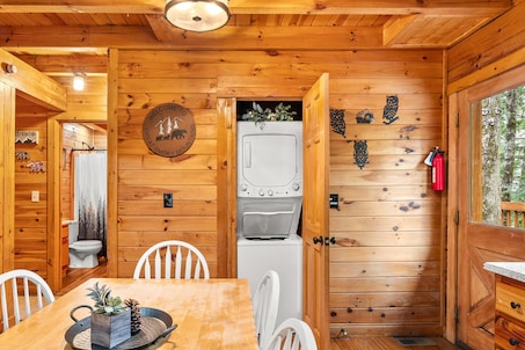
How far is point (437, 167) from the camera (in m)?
3.17
